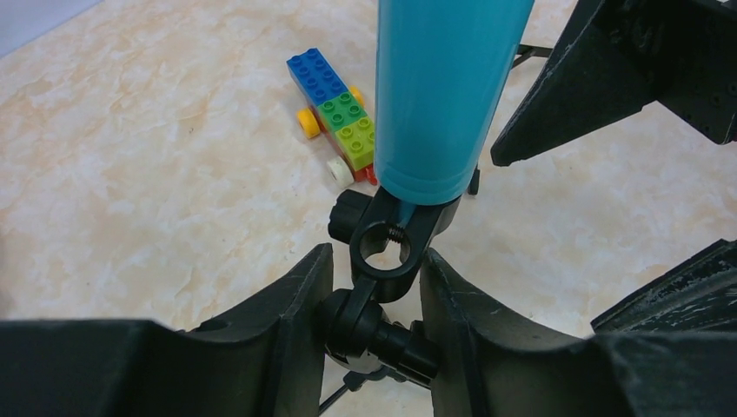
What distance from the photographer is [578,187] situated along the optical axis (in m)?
0.32

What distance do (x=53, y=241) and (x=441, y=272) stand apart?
1.233ft

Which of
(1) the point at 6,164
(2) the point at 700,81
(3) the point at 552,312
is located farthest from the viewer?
(1) the point at 6,164

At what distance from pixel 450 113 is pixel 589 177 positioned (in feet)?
0.95

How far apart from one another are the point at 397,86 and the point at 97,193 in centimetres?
36.9

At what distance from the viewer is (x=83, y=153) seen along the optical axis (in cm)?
37.1

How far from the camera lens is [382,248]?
129 mm

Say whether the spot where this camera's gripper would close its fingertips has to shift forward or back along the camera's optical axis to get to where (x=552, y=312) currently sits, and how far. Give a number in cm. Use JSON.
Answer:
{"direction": "forward", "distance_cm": 13.2}

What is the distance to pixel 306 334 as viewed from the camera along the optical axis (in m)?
0.09

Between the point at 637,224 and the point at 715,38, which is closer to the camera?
the point at 715,38

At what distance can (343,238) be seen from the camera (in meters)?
0.13

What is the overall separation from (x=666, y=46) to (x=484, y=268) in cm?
18.9

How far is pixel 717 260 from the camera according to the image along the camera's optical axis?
93mm

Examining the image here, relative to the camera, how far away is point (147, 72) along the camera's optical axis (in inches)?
16.30

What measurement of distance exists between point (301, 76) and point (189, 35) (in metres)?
0.20

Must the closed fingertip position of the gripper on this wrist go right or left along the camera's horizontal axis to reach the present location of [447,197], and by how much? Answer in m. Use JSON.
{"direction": "right", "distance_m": 0.023}

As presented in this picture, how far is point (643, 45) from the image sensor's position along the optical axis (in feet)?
0.50

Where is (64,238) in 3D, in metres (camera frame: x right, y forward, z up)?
(-0.276, 0.331, -0.027)

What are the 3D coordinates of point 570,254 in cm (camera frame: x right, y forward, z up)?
(15.7, 30.0, -3.7)

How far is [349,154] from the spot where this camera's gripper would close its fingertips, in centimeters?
16.2

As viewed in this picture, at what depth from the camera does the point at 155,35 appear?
0.44m

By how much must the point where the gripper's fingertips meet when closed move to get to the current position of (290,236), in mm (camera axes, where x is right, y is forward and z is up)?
(-71, 171, -5)

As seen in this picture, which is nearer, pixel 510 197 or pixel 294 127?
pixel 510 197

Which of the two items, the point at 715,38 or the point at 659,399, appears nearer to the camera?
the point at 659,399

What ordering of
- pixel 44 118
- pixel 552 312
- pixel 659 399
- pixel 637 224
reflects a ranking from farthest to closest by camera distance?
pixel 44 118 → pixel 637 224 → pixel 552 312 → pixel 659 399

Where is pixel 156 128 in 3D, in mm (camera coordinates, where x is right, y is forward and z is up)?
(-222, 380, 82)

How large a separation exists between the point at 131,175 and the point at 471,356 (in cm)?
38.7
